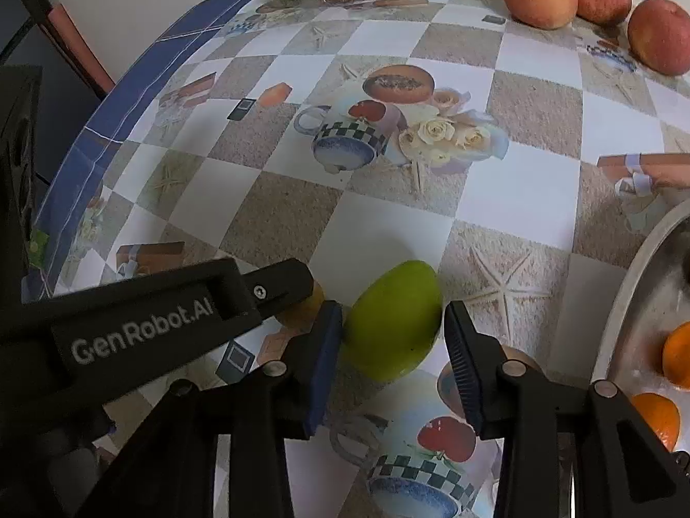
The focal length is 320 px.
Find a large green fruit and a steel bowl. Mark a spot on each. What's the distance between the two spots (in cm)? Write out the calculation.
Large green fruit: at (390, 329), depth ≈ 11.2 cm
Steel bowl: at (657, 298), depth ≈ 12.0 cm
Difference in the image plane ≈ 14.0 cm
Depth difference = 12.0 - 11.2 = 0.8 cm
Distance = sqrt(difference in the image plane^2 + depth difference^2) = sqrt(14.0^2 + 0.8^2) = 14.0 cm
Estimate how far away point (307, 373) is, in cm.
7.8
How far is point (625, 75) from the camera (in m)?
0.181
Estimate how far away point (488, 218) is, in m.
0.159
